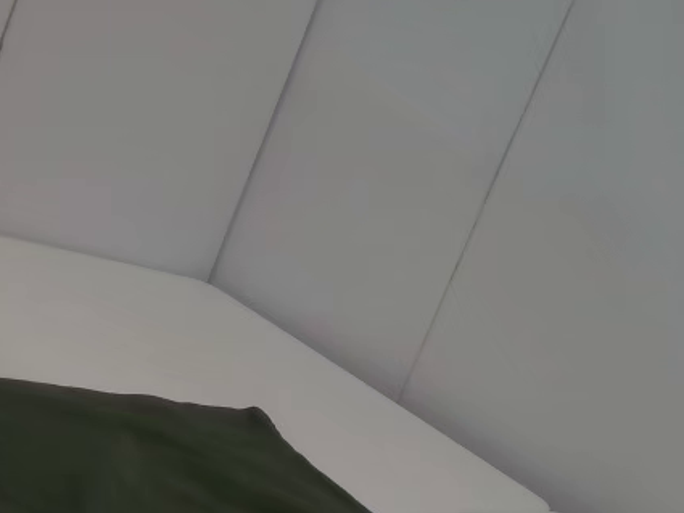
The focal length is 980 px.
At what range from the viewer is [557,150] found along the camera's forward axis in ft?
3.527

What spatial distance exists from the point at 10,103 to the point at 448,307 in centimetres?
52.7

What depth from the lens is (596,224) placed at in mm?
1035

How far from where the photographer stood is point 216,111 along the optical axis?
1249 millimetres

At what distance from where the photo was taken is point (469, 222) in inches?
44.46

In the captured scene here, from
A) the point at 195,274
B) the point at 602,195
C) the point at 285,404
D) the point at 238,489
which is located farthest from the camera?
the point at 195,274

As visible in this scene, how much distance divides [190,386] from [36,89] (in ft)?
1.369

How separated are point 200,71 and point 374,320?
373 mm

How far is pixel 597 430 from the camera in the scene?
0.993 meters

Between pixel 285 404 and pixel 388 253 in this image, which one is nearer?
pixel 285 404

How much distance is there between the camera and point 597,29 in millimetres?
1068

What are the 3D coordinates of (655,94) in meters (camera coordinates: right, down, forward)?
(0.325, -0.168, 1.016)

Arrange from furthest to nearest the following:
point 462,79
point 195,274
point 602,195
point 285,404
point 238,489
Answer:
point 195,274, point 462,79, point 602,195, point 285,404, point 238,489

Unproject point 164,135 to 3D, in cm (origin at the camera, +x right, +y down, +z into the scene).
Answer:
(-21.6, -14.8, 120.5)

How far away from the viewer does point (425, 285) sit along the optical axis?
45.28 inches

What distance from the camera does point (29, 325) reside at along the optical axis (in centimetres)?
83.0

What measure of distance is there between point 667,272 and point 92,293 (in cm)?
58.4

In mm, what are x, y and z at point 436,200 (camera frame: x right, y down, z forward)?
(113, -67, 1159)

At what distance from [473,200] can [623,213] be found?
7.10 inches

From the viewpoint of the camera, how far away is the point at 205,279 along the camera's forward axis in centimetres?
133.4

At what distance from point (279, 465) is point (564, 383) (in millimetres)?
411

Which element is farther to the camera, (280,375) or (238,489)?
(280,375)

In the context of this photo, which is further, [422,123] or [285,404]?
[422,123]
